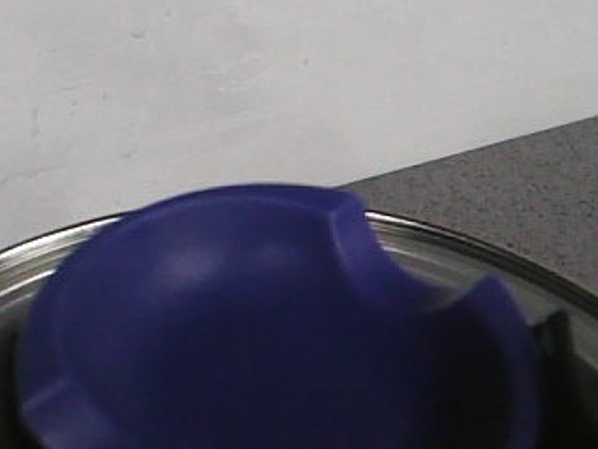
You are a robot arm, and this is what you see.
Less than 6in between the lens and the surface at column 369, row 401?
yes

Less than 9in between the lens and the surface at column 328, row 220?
yes

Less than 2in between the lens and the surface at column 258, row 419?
no

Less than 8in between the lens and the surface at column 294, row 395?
yes

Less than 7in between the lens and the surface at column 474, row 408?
yes

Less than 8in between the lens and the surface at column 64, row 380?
yes

